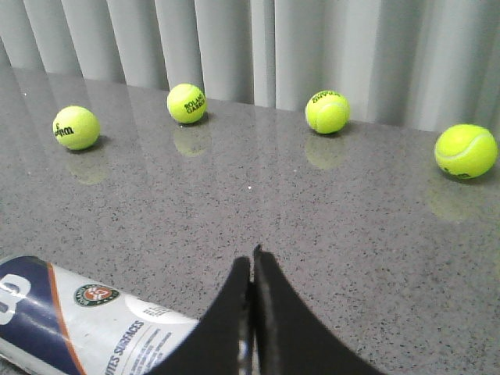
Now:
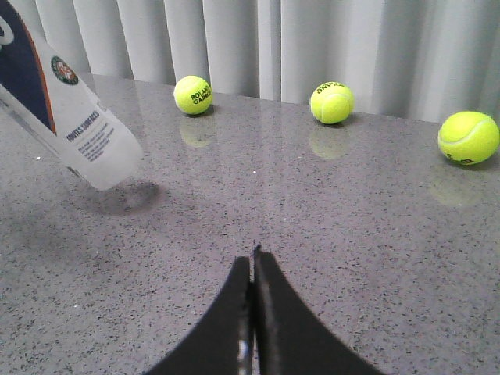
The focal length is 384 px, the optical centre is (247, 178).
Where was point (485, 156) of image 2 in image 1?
[482, 171]
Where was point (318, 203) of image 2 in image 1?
[314, 222]
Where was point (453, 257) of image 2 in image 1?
[451, 281]
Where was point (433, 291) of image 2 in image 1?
[431, 319]
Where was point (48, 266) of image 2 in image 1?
hidden
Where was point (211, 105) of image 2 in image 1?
[205, 113]
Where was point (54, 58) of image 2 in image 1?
moved
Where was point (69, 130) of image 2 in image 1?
moved
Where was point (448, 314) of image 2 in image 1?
[446, 344]
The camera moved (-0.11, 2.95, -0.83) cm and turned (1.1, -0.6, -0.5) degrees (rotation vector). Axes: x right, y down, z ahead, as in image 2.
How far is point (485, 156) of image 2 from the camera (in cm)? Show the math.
In image 1: (482, 171)
Lens distortion: small
With the camera's turn undone = (482, 171) rotated by (-1.1, 0.6, 0.5) degrees = (488, 180)
Parallax in y = 180 - 156 = 24 px
Pixels from centre = 180 - 178 = 2 px
Depth = (focal length * move down - pixels from centre * move ahead) / parallax = (384 * 2.95 - 2 * (-0.83)) / 24 = (1132.8 - (-1.66)) / 24 = 1134.46 / 24 = 47.3 cm
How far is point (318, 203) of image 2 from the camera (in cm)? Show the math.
In image 1: (314, 222)
Lens distortion: small
With the camera's turn undone = (314, 222) rotated by (-1.1, 0.6, 0.5) degrees = (318, 230)
Parallax in y = 230 - 203 = 27 px
Pixels from centre = 230 - 178 = 52 px
Depth = (focal length * move down - pixels from centre * move ahead) / parallax = (384 * 2.95 - 52 * (-0.83)) / 27 = (1132.8 - (-43.16)) / 27 = 1175.96 / 27 = 43.6 cm
